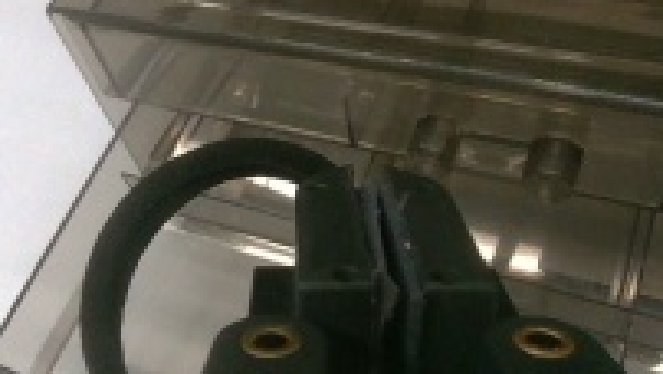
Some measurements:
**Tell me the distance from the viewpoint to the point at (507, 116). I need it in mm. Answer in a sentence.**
The point at (507, 116) lies at roughly 149 millimeters from the camera.

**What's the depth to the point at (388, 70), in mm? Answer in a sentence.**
The point at (388, 70) appears at a camera distance of 152 millimeters.

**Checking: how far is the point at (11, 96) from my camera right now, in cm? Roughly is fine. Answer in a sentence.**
The point at (11, 96) is at a depth of 32 centimeters.

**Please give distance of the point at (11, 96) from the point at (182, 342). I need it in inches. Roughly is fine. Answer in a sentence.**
Measured in 3D, the distance from the point at (11, 96) to the point at (182, 342) is 6 inches.

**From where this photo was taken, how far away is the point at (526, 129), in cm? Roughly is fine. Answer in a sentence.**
The range from the camera to the point at (526, 129) is 15 centimeters.

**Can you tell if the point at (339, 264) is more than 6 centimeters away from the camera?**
Yes

